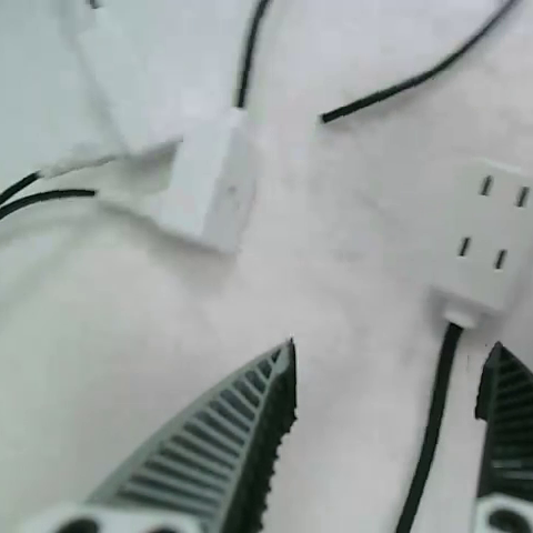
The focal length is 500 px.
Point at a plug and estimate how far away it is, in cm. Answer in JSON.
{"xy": [496, 208], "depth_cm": 16.1}
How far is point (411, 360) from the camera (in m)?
0.171
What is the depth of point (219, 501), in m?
0.084
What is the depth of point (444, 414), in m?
0.167
